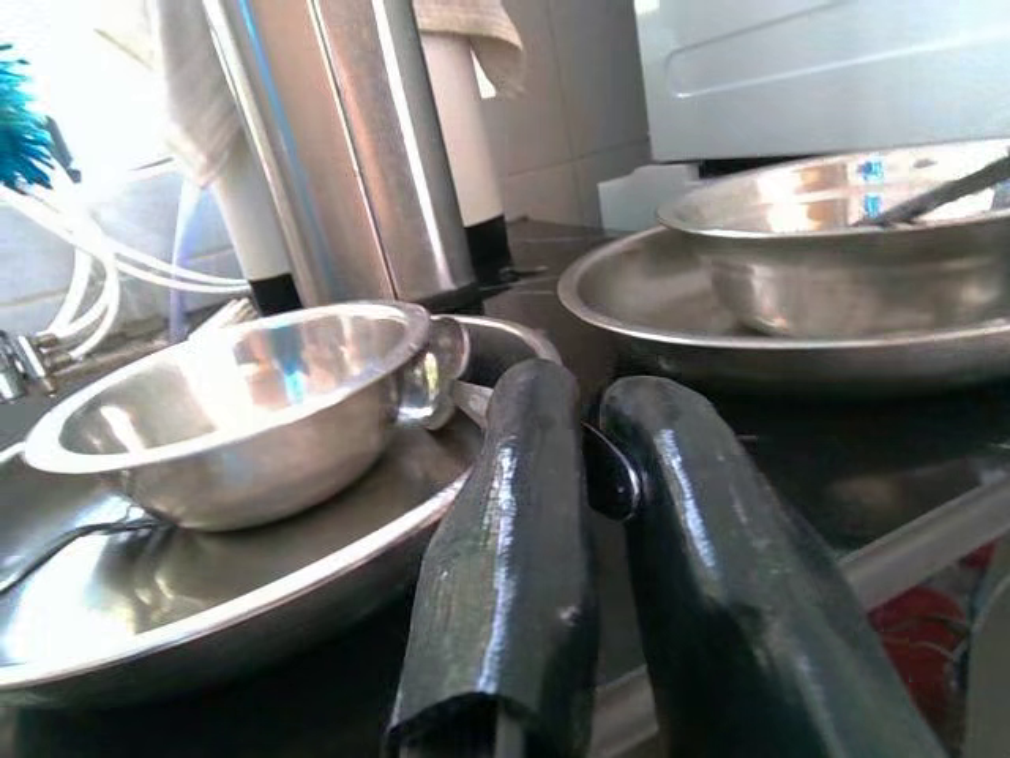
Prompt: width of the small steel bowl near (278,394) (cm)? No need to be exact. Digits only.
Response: 11

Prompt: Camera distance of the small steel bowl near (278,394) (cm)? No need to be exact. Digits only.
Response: 24

